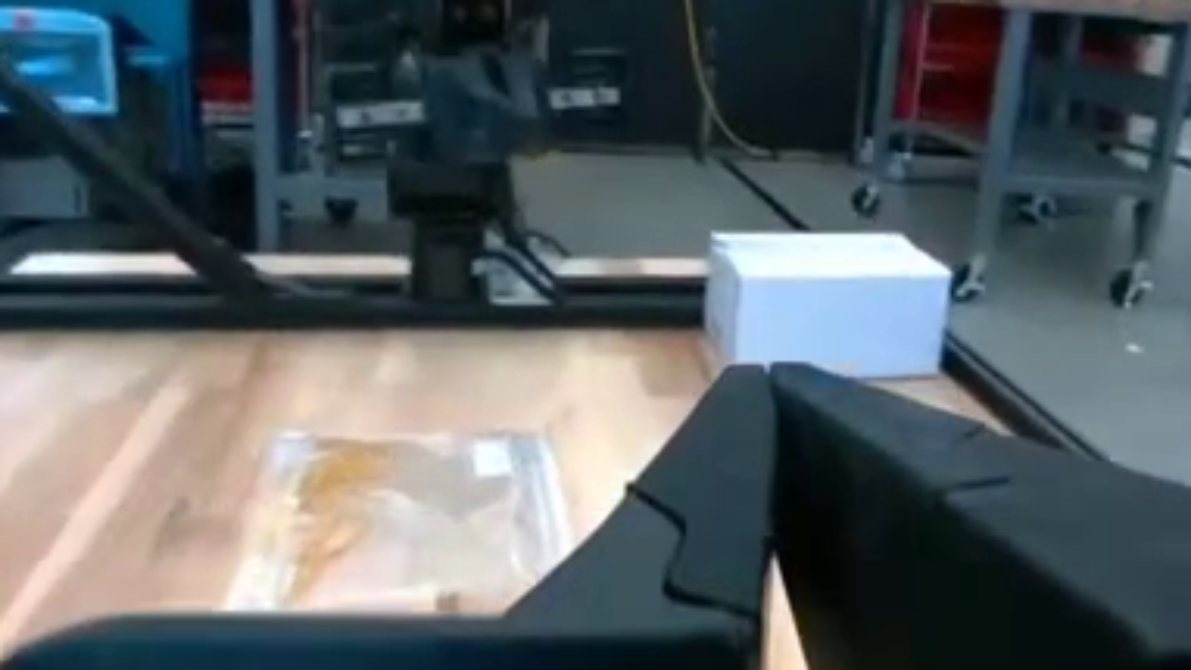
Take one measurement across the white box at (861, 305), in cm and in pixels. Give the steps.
Actual span: about 17.2 cm
Endpoints: (706, 305), (946, 305)
Apparent span = 946 - 706 = 240 px
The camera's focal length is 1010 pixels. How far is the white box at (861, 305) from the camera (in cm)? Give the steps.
Distance = focal length * actual span / apparent span = 1010 * 17.2 / 240 = 72.4 cm
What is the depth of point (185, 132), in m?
2.63
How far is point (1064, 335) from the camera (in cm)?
306.1
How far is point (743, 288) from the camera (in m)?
0.69
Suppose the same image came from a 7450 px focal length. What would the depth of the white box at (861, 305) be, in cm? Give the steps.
Distance = focal length * actual span / apparent span = 7450 * 17.2 / 240 = 533.9 cm
